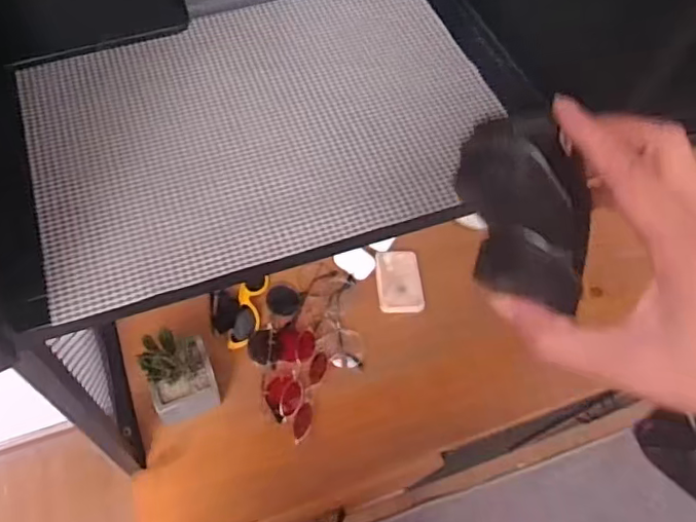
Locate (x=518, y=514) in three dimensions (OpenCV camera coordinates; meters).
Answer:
(0.429, 0.653, 1.667)

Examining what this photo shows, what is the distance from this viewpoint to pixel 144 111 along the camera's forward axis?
0.433 meters

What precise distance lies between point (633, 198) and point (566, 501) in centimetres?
158.1

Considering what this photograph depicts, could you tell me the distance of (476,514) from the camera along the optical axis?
5.454 ft

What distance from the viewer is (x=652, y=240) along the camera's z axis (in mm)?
287

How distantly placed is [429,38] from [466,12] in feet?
0.159

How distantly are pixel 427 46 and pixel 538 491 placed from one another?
1.478 meters

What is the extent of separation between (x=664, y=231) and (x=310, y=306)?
63.1 centimetres

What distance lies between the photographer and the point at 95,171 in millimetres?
399

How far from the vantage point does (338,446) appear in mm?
858

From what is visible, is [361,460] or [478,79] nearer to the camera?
[478,79]

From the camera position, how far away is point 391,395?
0.876m

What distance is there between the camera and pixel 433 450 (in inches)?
34.70

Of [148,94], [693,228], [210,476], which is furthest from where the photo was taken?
[210,476]

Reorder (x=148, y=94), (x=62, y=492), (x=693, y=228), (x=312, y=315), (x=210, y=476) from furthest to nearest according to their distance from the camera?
(x=62, y=492), (x=312, y=315), (x=210, y=476), (x=148, y=94), (x=693, y=228)

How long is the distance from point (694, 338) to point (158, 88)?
0.378m

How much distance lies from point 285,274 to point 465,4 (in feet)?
1.573

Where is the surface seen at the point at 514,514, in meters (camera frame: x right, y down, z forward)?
(0.419, 0.654, 1.668)

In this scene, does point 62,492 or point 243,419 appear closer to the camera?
point 243,419

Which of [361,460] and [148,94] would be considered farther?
[361,460]

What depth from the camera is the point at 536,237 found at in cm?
30.1

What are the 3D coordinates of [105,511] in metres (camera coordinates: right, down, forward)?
(-0.609, 0.621, 1.453)

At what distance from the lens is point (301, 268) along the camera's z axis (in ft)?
2.921
